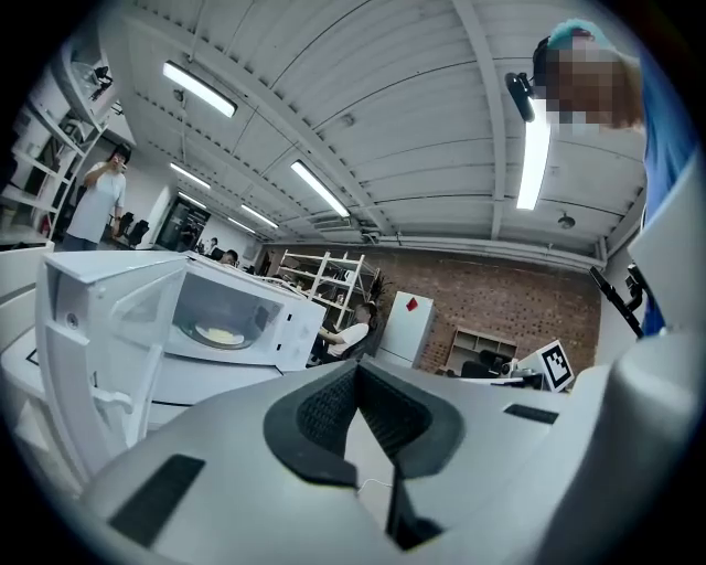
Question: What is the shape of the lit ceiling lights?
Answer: Long and narrow bars

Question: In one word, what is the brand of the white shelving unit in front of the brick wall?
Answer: Indeterminable

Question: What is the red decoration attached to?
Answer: The red decoration is on the front of the tall white cabinet-like object near the brick wall.

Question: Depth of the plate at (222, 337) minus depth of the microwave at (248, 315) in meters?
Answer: Approximately -0.22 m.

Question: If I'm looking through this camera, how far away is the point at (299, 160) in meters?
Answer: Approximately 1.81 m.

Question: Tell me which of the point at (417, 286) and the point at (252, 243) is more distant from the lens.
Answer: The point at (252, 243).

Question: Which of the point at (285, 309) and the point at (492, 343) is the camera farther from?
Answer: The point at (492, 343).

